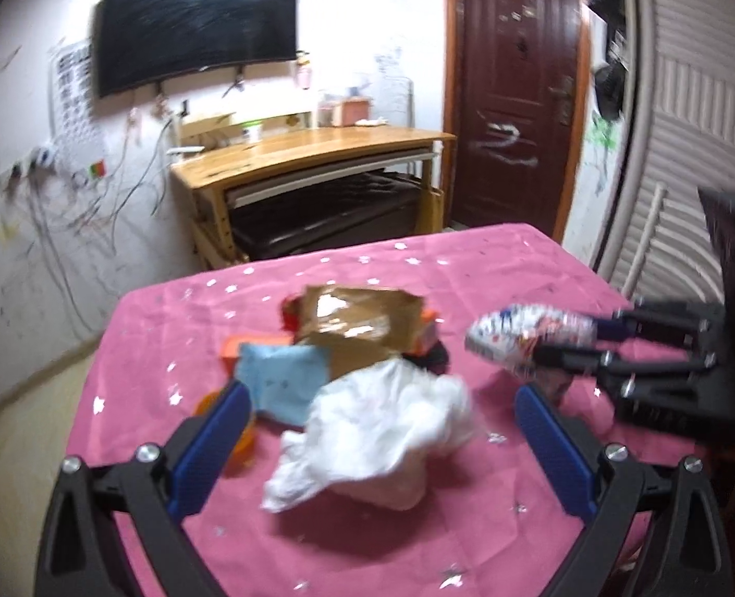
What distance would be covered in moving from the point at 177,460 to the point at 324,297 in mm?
152

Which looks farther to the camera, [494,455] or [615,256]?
[615,256]

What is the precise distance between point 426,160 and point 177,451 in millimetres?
1530

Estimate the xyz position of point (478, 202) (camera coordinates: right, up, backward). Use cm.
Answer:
(71.9, 63.0, -194.9)

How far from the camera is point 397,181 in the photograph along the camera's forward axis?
1.50m

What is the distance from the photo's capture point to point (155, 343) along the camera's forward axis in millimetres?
256

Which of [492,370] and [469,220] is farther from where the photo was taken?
[469,220]

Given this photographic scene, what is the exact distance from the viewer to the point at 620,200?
739 mm

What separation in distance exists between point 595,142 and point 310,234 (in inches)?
55.81

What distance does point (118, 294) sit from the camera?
1241mm

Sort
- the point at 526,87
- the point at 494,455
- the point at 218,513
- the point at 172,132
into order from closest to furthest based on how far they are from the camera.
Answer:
the point at 218,513
the point at 494,455
the point at 172,132
the point at 526,87

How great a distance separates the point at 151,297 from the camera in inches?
12.36

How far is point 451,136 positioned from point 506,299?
1.28 m

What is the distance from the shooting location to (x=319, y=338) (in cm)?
19.6

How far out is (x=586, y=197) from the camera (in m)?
1.32

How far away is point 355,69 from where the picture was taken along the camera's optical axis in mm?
1524

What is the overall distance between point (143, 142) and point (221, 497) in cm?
149.1

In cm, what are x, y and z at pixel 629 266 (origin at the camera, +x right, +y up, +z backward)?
(86.0, 10.8, -79.5)

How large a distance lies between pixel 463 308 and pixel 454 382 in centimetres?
14.6

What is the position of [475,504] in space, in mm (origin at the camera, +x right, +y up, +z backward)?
(59, -116, -146)

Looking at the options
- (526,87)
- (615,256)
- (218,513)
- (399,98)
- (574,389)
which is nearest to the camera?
(218,513)

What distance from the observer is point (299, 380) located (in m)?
0.19

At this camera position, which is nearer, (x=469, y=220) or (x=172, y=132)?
(x=172, y=132)
